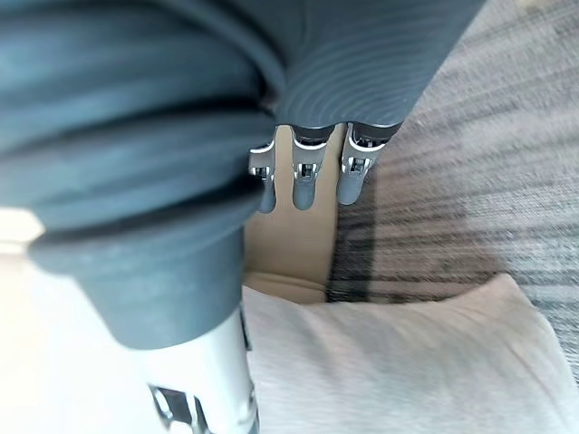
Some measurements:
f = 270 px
Please determine how far apart the surface at [338, 94] and the surface at [298, 57] are. Reply in plain English. Close to 0.019 metres.
The surface at [147, 331] is less than 0.045 metres from camera, true? no
How far back from the surface at [53, 283] is the surface at [491, 239] along the optical axis? Reply in plain English. Roughly 0.152 metres.
From where the camera is, is the surface at [338, 94] the more distant one compared to the surface at [563, 251]? no
What's the camera's distance to the surface at [298, 57]? Reply in plain English. 0.062 metres from the camera.
For the log: distance between the surface at [491, 239] and the surface at [147, 331]? Reply in plain English. Somewhere around 0.366 metres.
